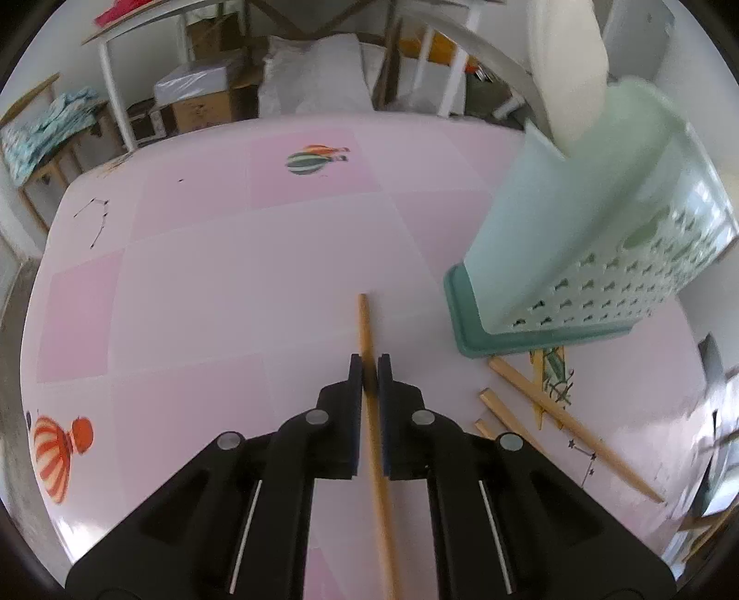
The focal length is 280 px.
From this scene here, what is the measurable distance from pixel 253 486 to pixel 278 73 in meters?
1.163

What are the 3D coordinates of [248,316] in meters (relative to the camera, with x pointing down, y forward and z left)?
(0.011, 0.130, 0.060)

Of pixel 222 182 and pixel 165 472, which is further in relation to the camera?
pixel 222 182

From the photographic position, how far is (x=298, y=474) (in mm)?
55

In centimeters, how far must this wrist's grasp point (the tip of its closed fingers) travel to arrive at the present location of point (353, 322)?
2.3

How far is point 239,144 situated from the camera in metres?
0.204

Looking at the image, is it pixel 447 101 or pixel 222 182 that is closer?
pixel 222 182

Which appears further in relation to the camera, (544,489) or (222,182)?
(222,182)

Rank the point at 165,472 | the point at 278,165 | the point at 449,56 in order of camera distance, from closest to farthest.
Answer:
1. the point at 165,472
2. the point at 278,165
3. the point at 449,56

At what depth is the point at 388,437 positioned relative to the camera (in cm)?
7.3

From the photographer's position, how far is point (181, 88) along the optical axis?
23.55 inches

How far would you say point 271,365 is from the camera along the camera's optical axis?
0.393 feet

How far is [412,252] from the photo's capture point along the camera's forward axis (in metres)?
0.165

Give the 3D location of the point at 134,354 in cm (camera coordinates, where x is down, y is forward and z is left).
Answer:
(3.2, 10.7, 12.3)

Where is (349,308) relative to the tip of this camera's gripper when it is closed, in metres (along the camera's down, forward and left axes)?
(-0.027, 0.010, 0.010)

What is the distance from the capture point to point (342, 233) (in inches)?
6.50

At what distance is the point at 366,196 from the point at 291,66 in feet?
3.436

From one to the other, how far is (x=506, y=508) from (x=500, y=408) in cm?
7.9

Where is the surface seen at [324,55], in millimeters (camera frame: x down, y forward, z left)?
(-967, 843, 189)

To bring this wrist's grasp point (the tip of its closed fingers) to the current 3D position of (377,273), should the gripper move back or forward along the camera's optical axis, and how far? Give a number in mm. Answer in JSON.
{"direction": "forward", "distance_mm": 23}

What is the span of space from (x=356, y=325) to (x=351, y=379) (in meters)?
0.039

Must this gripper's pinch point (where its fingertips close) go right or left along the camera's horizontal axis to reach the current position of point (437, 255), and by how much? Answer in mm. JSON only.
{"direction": "right", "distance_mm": 40}

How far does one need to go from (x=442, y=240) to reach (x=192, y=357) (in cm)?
15.7

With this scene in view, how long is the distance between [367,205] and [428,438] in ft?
0.487

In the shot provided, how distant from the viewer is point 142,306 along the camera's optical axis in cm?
12.1

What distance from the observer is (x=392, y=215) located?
17.9 cm

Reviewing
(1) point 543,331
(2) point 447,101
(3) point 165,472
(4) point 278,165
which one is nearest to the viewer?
(3) point 165,472
